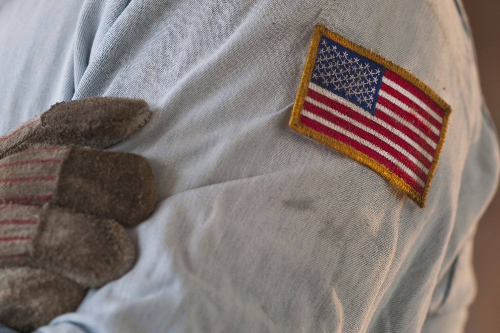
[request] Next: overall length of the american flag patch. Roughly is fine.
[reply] Roughly 9 centimetres.
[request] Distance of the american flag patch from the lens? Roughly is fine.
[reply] Its depth is about 40 centimetres.
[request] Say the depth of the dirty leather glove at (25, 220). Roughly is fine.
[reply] Estimated at 36 centimetres.
